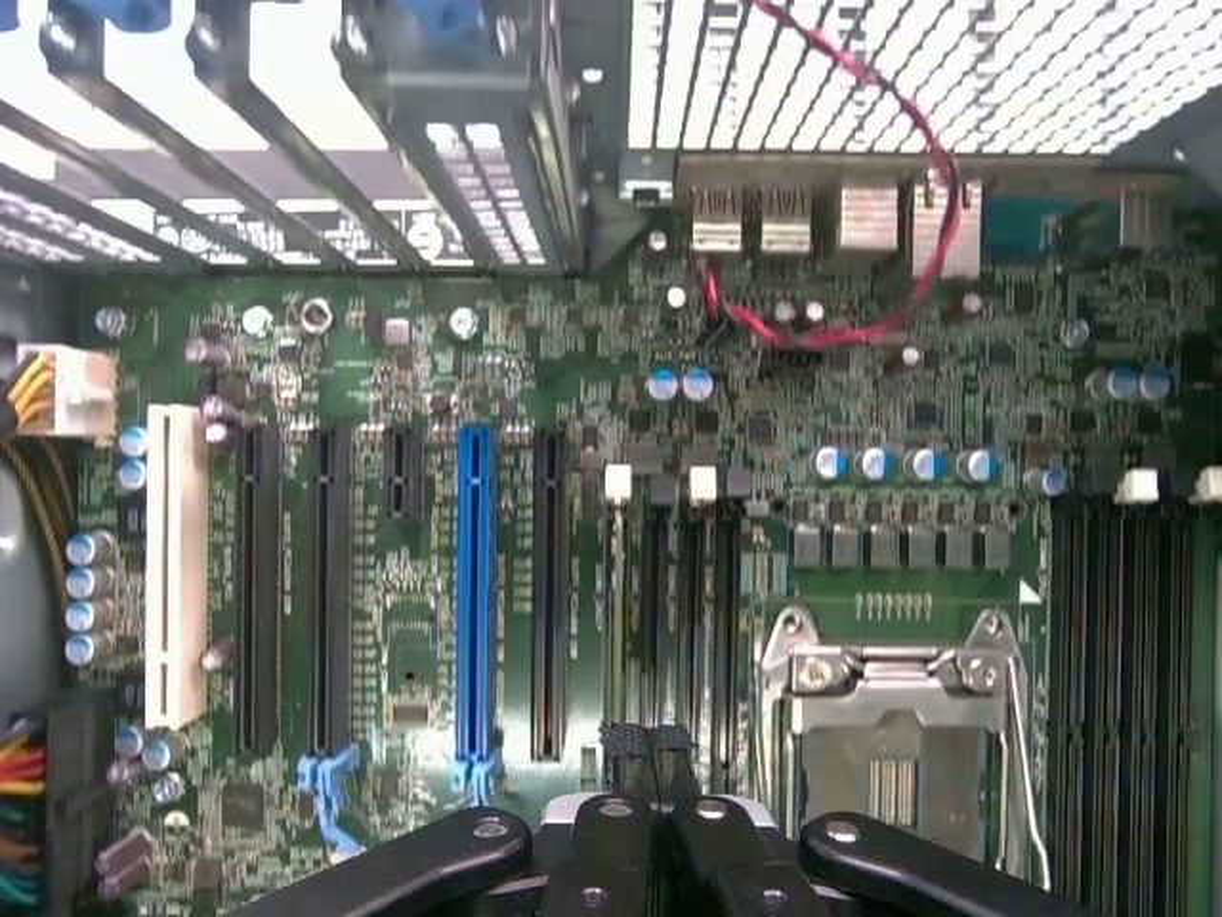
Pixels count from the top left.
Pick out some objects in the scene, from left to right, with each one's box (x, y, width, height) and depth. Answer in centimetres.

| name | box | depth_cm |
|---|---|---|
| white power connector | [17, 344, 101, 101] | 19.9 |
| green computer motherboard | [82, 245, 1136, 670] | 19.4 |

